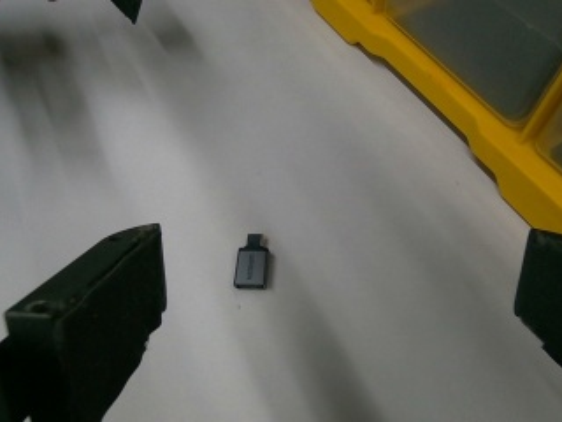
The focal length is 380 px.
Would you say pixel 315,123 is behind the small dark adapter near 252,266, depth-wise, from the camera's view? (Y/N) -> Y
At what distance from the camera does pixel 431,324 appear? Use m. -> That's 0.162 m.
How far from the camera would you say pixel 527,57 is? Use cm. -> Depth: 15.6 cm.
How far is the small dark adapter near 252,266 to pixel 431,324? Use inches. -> 3.3 in or so.
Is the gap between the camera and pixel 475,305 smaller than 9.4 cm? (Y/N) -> N
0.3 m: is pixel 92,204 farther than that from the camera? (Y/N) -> N
